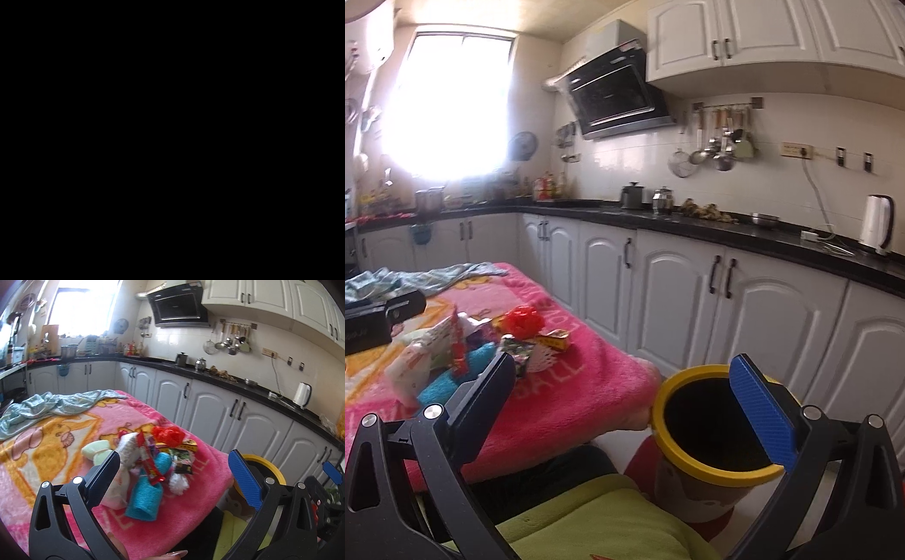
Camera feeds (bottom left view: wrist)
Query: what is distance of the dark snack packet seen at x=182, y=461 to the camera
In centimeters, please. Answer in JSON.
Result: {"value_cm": 29.0}
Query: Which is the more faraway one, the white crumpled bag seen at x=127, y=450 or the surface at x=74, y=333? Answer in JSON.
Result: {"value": "surface at x=74, y=333"}
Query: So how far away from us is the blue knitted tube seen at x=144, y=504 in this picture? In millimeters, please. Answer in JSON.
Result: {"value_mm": 181}
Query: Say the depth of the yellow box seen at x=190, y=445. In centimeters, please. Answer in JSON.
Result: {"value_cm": 37.7}
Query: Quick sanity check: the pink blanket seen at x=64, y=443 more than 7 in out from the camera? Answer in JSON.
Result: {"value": true}
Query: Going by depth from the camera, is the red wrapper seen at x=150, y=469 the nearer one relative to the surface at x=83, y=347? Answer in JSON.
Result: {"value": true}
